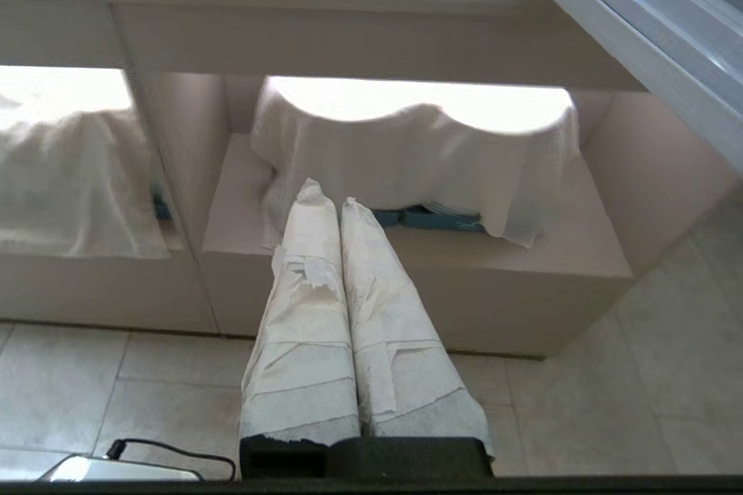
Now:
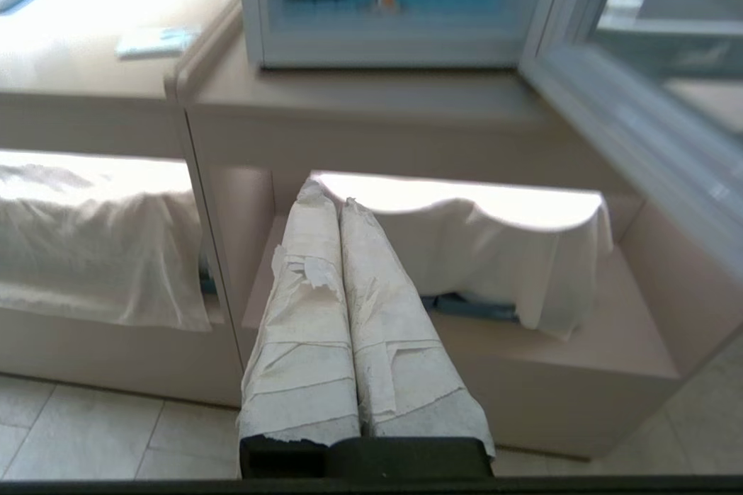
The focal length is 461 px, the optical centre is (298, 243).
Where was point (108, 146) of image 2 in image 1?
[25, 52]
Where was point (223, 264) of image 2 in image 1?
[175, 186]
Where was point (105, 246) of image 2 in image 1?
[43, 174]
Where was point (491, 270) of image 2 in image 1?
[458, 179]
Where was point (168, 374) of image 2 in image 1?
[131, 306]
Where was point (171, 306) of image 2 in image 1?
[124, 235]
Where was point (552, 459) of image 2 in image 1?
[510, 360]
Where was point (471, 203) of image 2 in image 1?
[437, 108]
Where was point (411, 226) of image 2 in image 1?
[374, 136]
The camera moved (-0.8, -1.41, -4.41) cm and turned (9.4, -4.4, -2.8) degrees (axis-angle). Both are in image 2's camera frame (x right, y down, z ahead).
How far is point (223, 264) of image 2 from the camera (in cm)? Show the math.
In image 1: (175, 186)
Lens distortion: small
Without the rotation = (175, 186) rotated by (-9.4, 4.4, 2.8) degrees = (214, 257)
Shift in x = 214 - 223 = -9 px, too small to triangulate
Depth ≈ 80.7 cm
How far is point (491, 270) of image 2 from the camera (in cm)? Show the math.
In image 1: (458, 179)
Lens distortion: small
Without the rotation = (458, 179) rotated by (-9.4, 4.4, 2.8) degrees = (499, 263)
Shift in x = 499 - 491 = 8 px, too small to triangulate
Depth ≈ 82.5 cm
